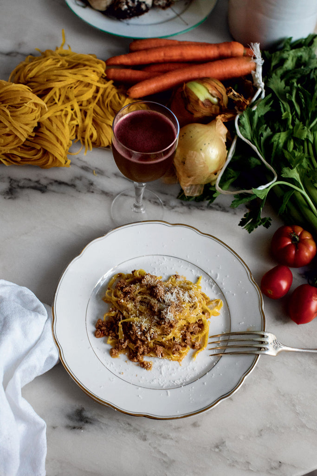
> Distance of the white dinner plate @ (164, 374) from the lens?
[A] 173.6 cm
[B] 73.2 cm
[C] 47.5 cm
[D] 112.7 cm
B
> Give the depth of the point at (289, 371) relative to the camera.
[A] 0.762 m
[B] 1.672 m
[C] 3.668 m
A
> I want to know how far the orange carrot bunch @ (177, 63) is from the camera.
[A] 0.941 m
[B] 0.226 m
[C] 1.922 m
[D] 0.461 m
A
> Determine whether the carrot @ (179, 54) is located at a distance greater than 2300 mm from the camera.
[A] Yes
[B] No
B
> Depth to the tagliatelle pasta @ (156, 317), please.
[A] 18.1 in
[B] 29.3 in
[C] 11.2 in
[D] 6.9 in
B
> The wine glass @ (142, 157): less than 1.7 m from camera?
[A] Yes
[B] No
A
